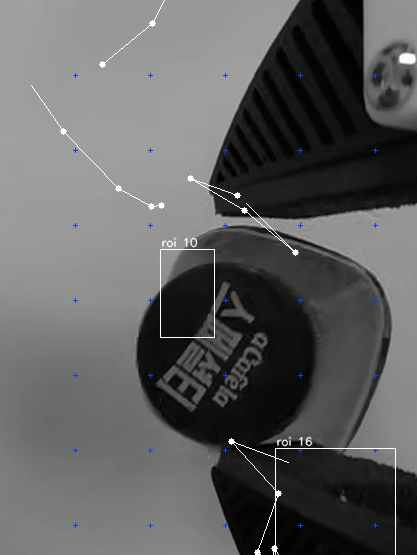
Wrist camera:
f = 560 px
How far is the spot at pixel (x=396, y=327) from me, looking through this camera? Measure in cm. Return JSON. {"answer_cm": 26.6}
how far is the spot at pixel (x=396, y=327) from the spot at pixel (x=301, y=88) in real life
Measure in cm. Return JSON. {"answer_cm": 19.3}
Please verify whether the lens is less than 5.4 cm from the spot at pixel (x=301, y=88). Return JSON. {"answer": false}
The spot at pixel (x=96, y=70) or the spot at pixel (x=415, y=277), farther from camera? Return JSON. {"answer": "spot at pixel (x=96, y=70)"}
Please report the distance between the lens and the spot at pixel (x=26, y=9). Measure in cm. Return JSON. {"answer_cm": 32.0}
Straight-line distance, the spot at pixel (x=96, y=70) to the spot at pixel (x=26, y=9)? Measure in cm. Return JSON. {"answer_cm": 6.0}
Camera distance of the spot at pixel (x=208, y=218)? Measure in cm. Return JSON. {"answer_cm": 28.8}
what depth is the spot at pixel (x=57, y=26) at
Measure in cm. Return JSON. {"answer_cm": 31.5}
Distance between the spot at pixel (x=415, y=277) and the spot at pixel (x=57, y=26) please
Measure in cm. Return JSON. {"answer_cm": 23.5}
